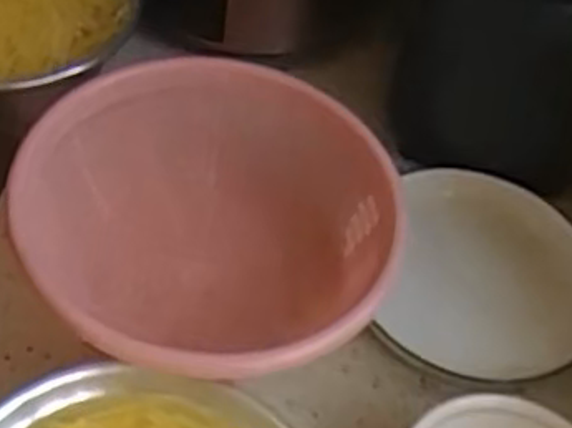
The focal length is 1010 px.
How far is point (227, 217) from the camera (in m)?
0.736
